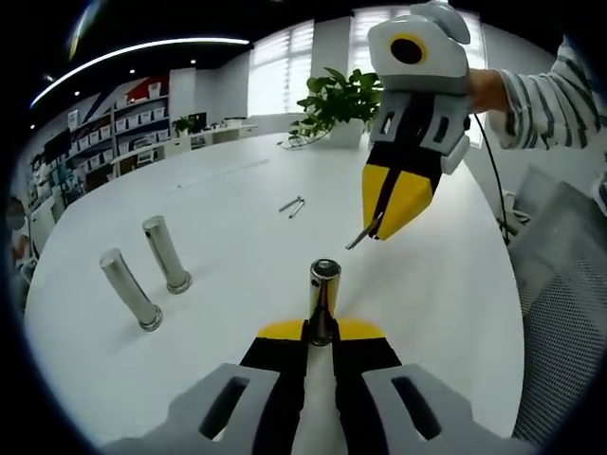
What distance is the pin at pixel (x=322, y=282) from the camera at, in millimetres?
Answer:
About 84 mm
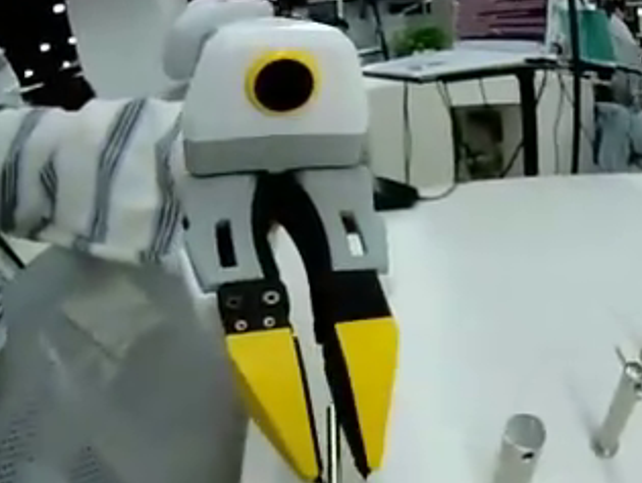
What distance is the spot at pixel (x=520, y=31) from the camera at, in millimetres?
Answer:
About 635 mm
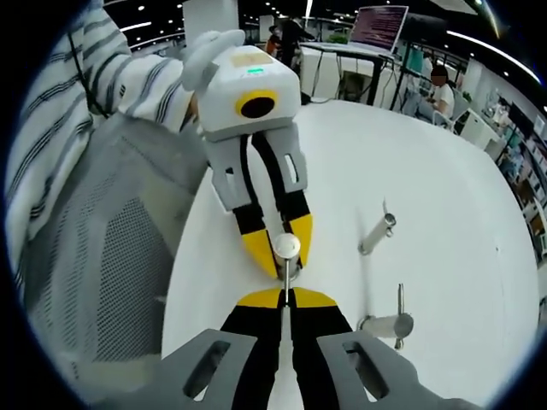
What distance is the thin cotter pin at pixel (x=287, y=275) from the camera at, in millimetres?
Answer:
About 124 mm
